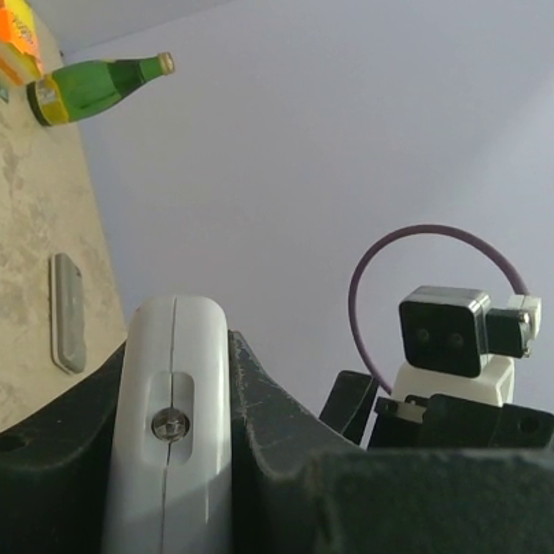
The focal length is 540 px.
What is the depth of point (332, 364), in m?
0.805
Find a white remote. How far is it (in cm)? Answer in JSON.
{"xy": [170, 502], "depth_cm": 6.9}
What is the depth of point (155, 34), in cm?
92.7
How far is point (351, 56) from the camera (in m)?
0.878
